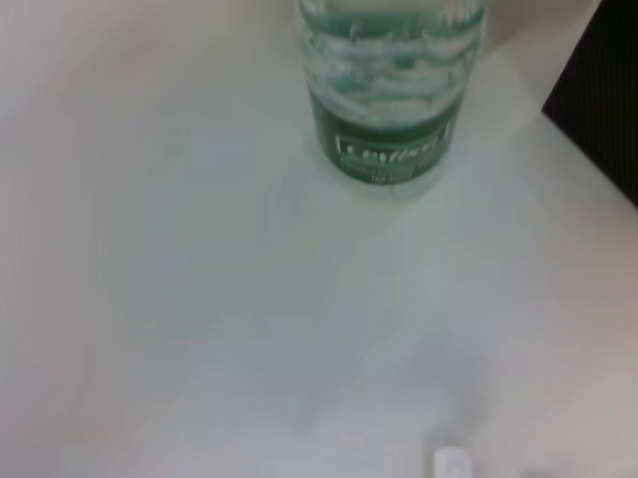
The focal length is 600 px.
In this picture, how far from the camera is the spot at pixel (87, 278), in mm? No need to be exact. Answer in a sentence.
Judging by eye, the spot at pixel (87, 278) is 279 mm from the camera.
In this picture, how far from the camera is the spot at pixel (154, 30), in mm? No need to be exact. Answer in a sentence.
Judging by eye, the spot at pixel (154, 30) is 317 mm from the camera.
In this picture, how far from the camera is the spot at pixel (610, 32), in mm? No need to be exact. Answer in a sentence.
Judging by eye, the spot at pixel (610, 32) is 216 mm from the camera.
In this picture, how far from the camera is the spot at pixel (507, 390), in mm? No need to be exact. Answer in a sentence.
Judging by eye, the spot at pixel (507, 390) is 251 mm from the camera.
In this picture, how far from the camera is the spot at pixel (53, 94), in mm? No need to be exact. Answer in a sentence.
Judging by eye, the spot at pixel (53, 94) is 309 mm from the camera.
